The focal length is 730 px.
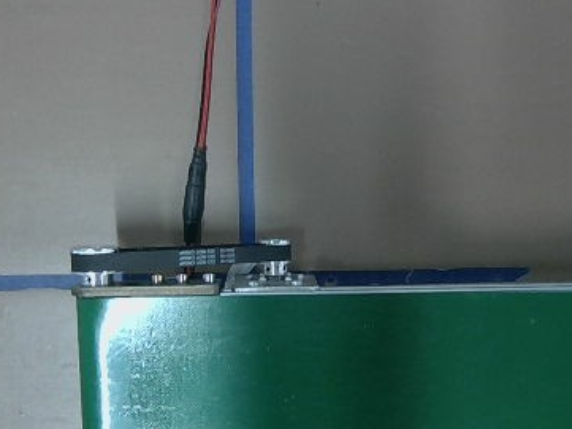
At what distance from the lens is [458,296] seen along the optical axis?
41.1cm

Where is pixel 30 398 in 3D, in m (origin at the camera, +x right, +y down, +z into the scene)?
(-0.166, 0.120, 0.480)

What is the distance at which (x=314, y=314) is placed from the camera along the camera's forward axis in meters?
0.410

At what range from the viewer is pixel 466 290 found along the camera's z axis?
413mm

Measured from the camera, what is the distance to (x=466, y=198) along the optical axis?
48.2 centimetres

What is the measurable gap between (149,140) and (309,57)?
0.374 feet

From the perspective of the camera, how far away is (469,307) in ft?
1.351

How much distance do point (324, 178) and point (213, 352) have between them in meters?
0.139

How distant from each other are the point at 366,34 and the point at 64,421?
12.58 inches

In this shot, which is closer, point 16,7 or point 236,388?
point 236,388

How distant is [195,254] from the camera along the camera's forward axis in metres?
0.424

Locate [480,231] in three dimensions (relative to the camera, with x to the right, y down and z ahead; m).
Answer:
(0.129, 0.011, 0.483)

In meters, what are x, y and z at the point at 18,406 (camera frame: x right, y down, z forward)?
(-0.175, 0.125, 0.480)

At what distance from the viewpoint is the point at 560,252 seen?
1.593ft

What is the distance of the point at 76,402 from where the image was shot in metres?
0.481

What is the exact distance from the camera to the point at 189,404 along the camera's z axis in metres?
0.410

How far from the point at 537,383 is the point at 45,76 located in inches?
13.86

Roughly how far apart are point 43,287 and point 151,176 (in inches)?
3.92

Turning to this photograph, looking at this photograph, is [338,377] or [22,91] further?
[22,91]

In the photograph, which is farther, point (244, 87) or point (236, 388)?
point (244, 87)

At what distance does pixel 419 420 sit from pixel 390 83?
21.3 centimetres
